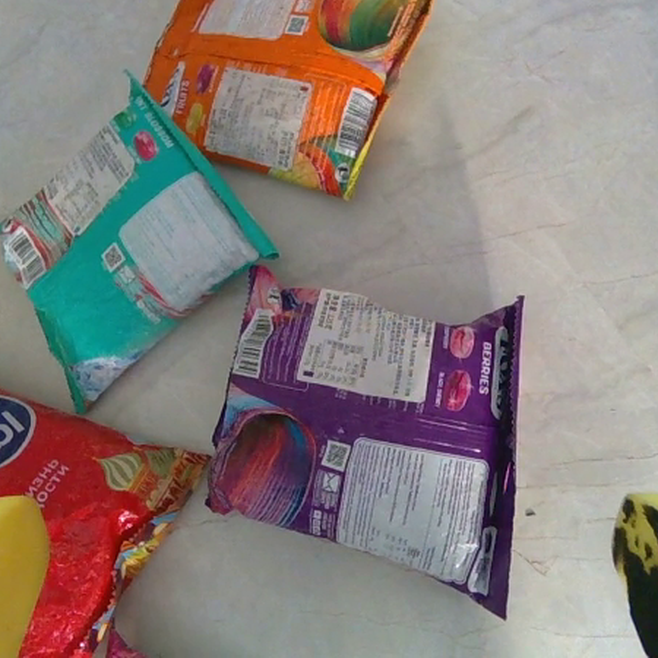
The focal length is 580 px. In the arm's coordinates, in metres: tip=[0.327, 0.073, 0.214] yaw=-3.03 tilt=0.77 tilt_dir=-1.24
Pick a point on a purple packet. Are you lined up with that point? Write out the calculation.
Purple packet: pixel (370, 424)
Going straight down, the gripper lands at: (407, 496)
Offset right in the picture ~ -0.015 m
Offset up in the picture ~ 0.031 m
Picture right, in the arm's axes = (cos(yaw), sin(yaw)) = (cos(-3.03), sin(-3.03)) = (-0.994, -0.111)
Picture up, in the arm's axes = (-sin(yaw), cos(yaw)) = (0.111, -0.994)
Move = offset right * picture right + offset up * picture up = -0.015 * (-0.994, -0.111) + 0.031 * (0.111, -0.994) = (0.018, -0.029) m
Goal = tip + move = (0.327, 0.073) + (0.018, -0.029) = (0.345, 0.044) m
Distance to move = sqrt(0.018**2 + (-0.029)**2) = 0.034 m
Lined up (within 0.02 m)? 0.034 >= 0.02, so no
